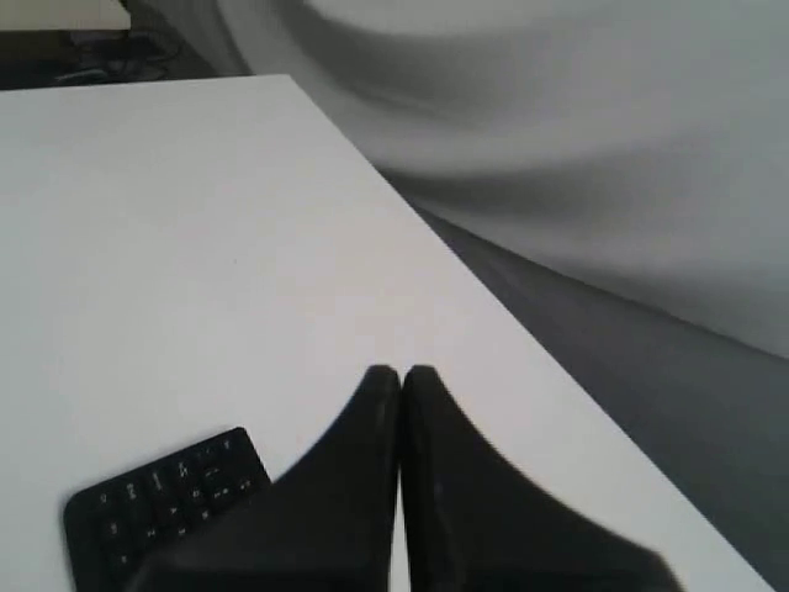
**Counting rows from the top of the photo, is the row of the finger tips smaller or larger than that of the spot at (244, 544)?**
smaller

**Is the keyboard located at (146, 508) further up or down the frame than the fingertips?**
down

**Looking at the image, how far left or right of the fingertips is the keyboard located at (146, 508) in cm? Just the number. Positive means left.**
18.4

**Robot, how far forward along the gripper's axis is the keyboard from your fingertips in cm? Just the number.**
27.0

